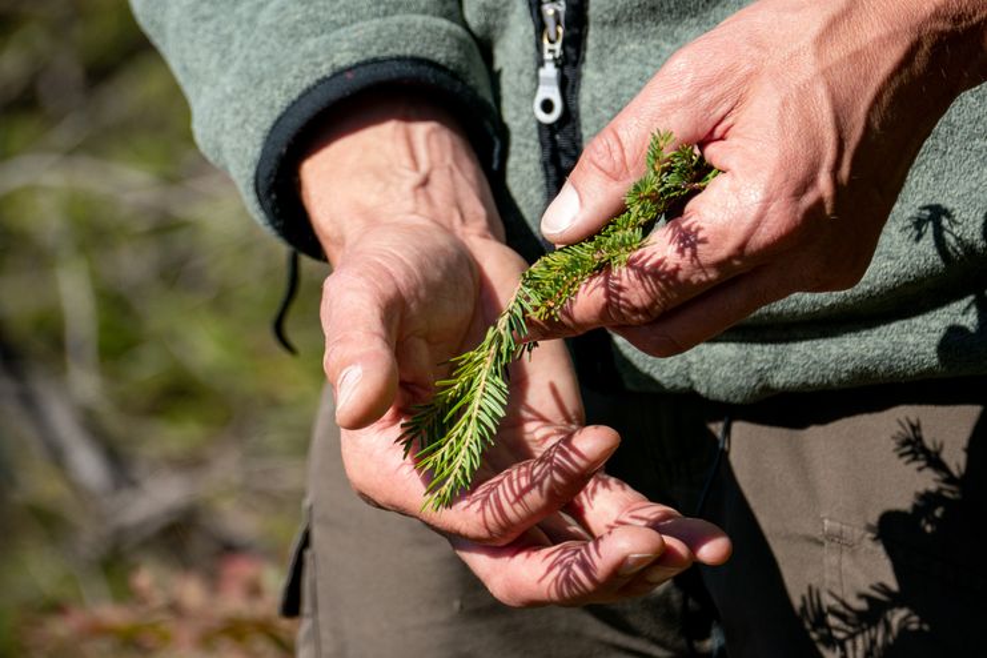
The drawstring cord @ (287, 303) is approximately 0.3 cm in width.
